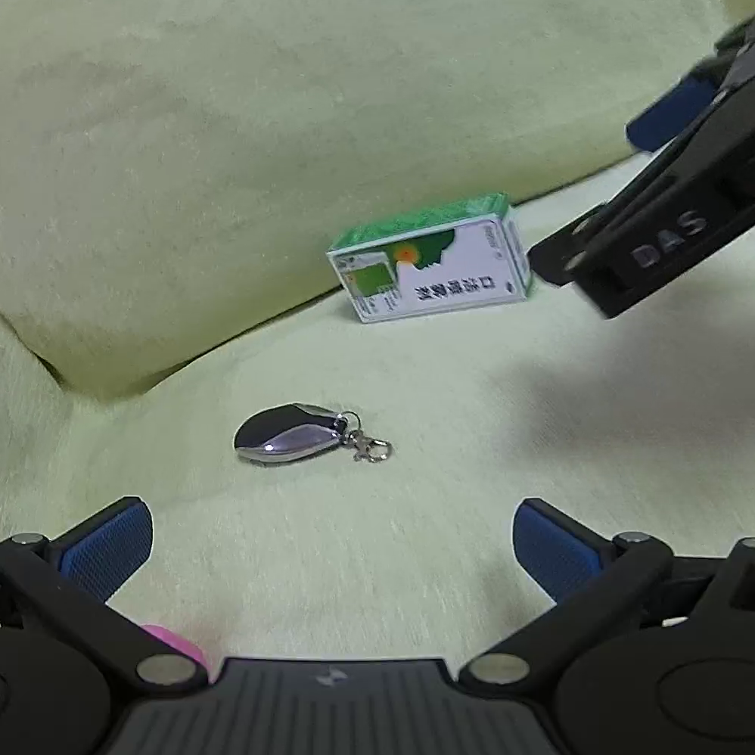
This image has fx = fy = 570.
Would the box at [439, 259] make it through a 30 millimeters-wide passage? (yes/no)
No
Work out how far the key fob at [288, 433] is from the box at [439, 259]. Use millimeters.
About 130 millimeters.
